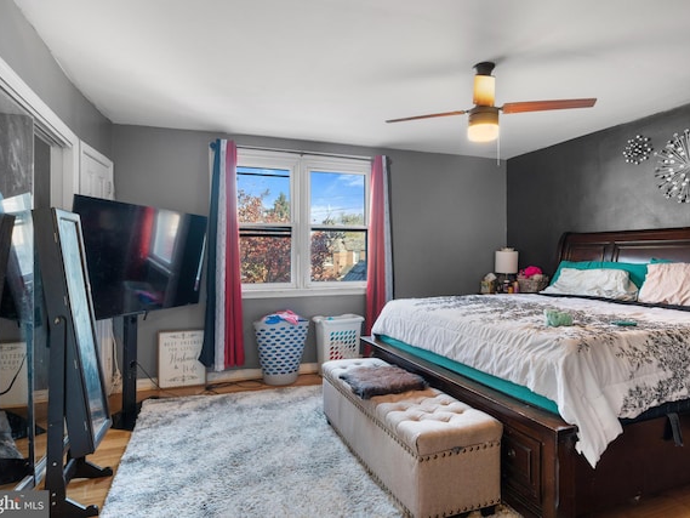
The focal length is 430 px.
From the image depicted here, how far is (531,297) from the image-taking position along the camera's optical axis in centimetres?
401

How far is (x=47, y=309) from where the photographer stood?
2.02 metres

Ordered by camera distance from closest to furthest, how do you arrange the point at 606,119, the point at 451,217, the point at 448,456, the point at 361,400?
the point at 448,456 < the point at 361,400 < the point at 606,119 < the point at 451,217

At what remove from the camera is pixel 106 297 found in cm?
296

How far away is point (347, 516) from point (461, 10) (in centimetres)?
262

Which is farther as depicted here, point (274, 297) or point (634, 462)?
point (274, 297)

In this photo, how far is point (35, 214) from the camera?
2027 millimetres

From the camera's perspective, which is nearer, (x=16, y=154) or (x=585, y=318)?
(x=16, y=154)

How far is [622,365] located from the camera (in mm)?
2041

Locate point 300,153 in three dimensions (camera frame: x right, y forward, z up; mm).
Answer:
(-489, 4729, 1159)

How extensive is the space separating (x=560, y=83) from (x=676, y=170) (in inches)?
57.5

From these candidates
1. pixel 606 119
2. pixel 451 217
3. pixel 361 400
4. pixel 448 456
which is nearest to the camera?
pixel 448 456

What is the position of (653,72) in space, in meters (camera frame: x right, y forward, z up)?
(2.14, 2.95, 1.30)

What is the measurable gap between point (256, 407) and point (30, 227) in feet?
7.16

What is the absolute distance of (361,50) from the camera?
269 cm

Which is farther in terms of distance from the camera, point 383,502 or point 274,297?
point 274,297

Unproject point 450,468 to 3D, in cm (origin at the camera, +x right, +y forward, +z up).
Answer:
(51, 204, -100)

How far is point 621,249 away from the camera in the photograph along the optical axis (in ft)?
13.3

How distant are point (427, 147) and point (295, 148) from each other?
155 cm

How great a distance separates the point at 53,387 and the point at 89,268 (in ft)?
3.29

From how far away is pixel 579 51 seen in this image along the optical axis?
2652 mm

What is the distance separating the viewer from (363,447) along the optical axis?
8.38 ft

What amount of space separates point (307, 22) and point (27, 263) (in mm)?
1898
